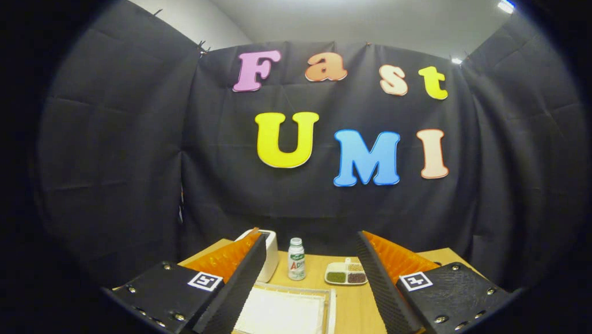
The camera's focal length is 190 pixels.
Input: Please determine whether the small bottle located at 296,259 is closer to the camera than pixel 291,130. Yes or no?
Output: Yes.
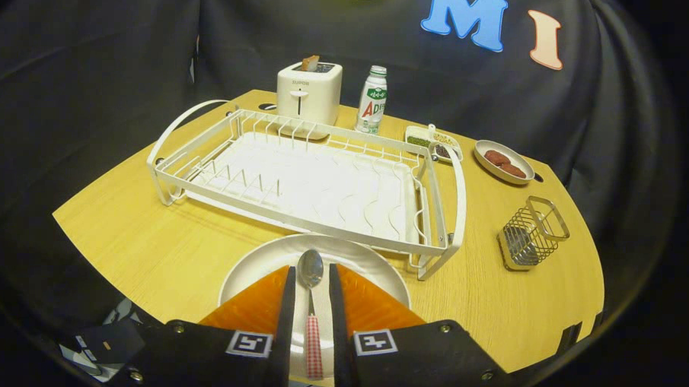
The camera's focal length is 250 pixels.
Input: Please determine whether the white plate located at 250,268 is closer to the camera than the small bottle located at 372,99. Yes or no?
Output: Yes.
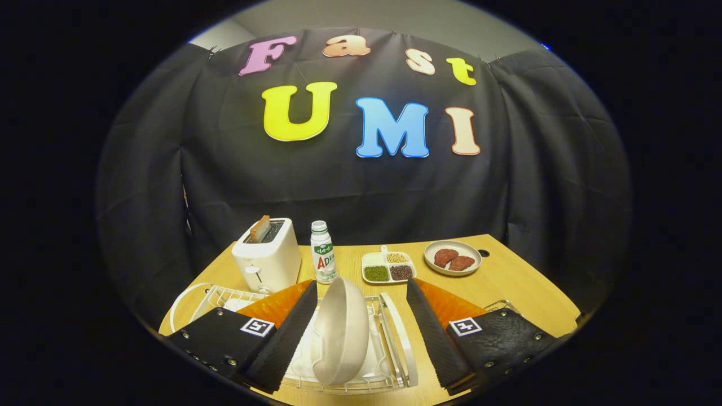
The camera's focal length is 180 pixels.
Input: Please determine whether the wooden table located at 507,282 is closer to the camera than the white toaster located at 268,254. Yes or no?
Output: No.
